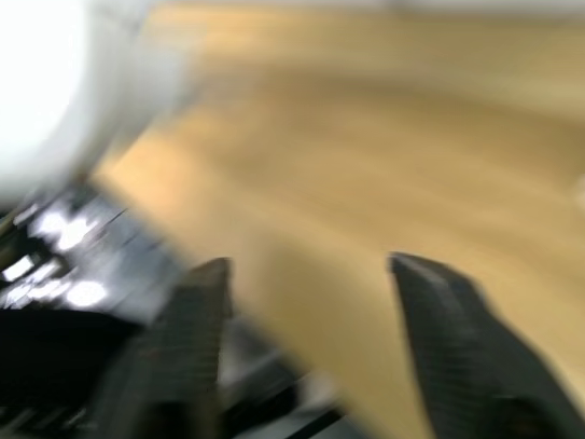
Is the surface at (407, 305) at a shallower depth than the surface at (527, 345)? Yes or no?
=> No.
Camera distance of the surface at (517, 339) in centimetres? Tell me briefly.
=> I'd say 6.8 centimetres.
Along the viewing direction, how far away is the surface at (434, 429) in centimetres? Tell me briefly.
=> Estimated at 7.5 centimetres.
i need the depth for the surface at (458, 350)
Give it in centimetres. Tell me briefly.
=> The depth is 6.7 centimetres.
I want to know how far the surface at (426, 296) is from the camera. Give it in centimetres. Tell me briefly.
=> Estimated at 8.0 centimetres.
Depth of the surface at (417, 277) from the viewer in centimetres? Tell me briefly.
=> The depth is 8.4 centimetres.
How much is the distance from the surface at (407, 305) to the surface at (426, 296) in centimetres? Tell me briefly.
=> About 0.9 centimetres.
